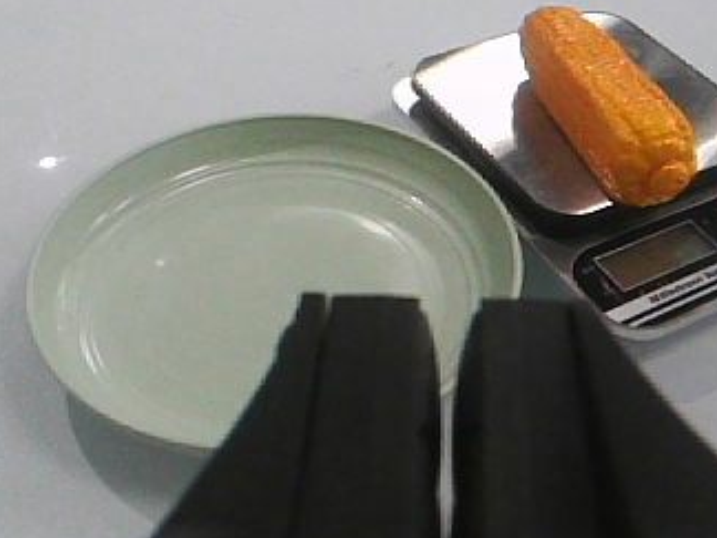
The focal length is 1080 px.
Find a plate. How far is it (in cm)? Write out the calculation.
Pixel: (169, 275)
Edge pixels: (31, 329), (507, 215)
Apparent size = √((507 - 31)² + (329 - 215)²) = 489 px
Real size ≈ 19.5 cm
Depth = focal length × real size / apparent size = 1080 × 19.5 / 489 = 43.1 cm
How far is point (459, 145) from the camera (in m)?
0.510
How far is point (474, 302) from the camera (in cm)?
45.0
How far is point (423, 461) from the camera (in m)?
0.087
